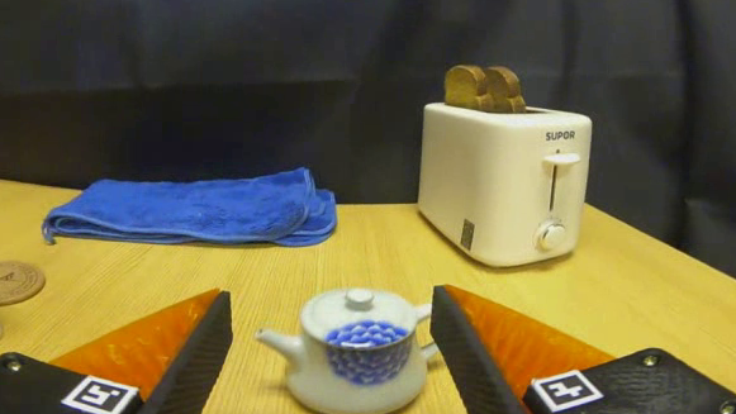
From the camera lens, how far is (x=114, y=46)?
1.426 ft

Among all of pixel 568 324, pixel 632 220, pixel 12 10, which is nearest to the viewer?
pixel 568 324

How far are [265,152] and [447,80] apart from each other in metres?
0.27

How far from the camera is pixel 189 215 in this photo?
1.399 feet

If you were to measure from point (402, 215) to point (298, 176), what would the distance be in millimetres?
155

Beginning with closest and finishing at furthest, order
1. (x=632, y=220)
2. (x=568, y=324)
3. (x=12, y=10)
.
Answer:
(x=568, y=324)
(x=12, y=10)
(x=632, y=220)

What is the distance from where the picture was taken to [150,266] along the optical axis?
1.206 feet

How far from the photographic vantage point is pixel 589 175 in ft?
1.99

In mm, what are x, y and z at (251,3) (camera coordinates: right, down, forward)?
(-151, -299, 448)

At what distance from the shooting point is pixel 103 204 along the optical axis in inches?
16.67

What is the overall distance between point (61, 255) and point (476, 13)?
0.65m

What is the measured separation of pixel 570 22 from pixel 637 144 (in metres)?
0.26

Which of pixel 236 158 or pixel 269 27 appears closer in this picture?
pixel 269 27

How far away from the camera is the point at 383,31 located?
495 millimetres

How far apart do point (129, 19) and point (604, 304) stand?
66.8cm

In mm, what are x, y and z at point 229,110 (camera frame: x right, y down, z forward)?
(-186, -143, 506)

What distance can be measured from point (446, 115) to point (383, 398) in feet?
1.10

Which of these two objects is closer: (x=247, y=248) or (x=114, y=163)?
(x=247, y=248)

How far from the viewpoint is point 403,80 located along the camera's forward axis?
0.53 meters

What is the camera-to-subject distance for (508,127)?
332 mm

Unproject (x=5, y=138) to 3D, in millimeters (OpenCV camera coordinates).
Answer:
(-604, -87, 466)

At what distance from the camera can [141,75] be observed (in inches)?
18.14

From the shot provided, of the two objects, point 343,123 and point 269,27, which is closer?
point 269,27
